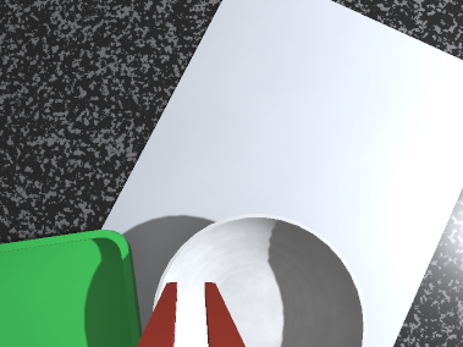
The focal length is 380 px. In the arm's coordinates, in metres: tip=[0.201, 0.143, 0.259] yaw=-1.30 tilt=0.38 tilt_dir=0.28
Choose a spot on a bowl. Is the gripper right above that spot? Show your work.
Bowl: pixel (271, 310)
Where the gripper would land: (191, 254)
Gap right in the image ≈ 0.075 m
Gap up in the image ≈ -0.053 m
Image right, in the arm's axes = (cos(yaw), sin(yaw)) = (cos(-1.30), sin(-1.30)) = (0.267, -0.964)
Image up, in the arm's axes = (-sin(yaw), cos(yaw)) = (0.964, 0.267)
Move = gap right × image right + gap up × image up = 0.075 × (0.267, -0.964) + (-0.053) × (0.964, 0.267) = (-0.031, -0.086) m
Target = tip + move = (0.201, 0.143) + (-0.031, -0.086) = (0.170, 0.057) m
Distance to move = √((-0.031)² + (-0.086)²) = 0.091 m
Lined up (within 0.02 m)? 0.091 ≥ 0.02, so no
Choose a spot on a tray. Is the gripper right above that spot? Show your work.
Tray: pixel (39, 329)
Where the gripper would land: (191, 254)
Gap right in the image ≈ -0.142 m
Gap up in the image ≈ -0.071 m
Image right, in the arm's axes = (cos(yaw), sin(yaw)) = (cos(-1.30), sin(-1.30)) = (0.267, -0.964)
Image up, in the arm's axes = (-sin(yaw), cos(yaw)) = (0.964, 0.267)
Move = gap right × image right + gap up × image up = -0.142 × (0.267, -0.964) + (-0.071) × (0.964, 0.267) = (-0.106, 0.118) m
Target = tip + move = (0.201, 0.143) + (-0.106, 0.118) = (0.095, 0.261) m
Distance to move = √((-0.106)² + 0.118²) = 0.159 m
Lined up (within 0.02 m)? 0.159 ≥ 0.02, so no
